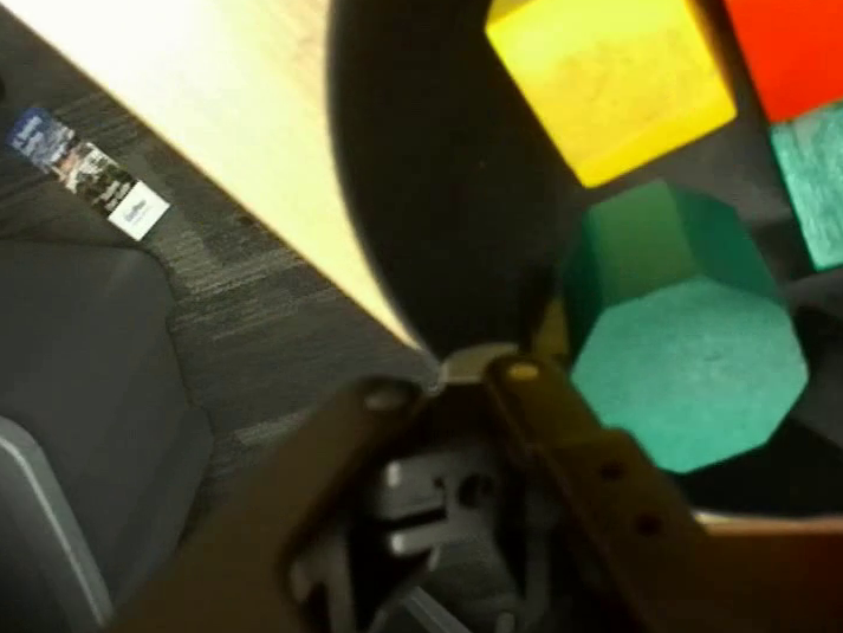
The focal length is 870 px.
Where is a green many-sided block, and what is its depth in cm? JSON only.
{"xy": [688, 374], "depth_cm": 14.6}
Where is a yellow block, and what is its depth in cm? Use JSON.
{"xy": [598, 34], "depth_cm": 14.5}
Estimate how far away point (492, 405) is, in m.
0.118
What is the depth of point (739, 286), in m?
0.141
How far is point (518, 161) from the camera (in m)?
0.193
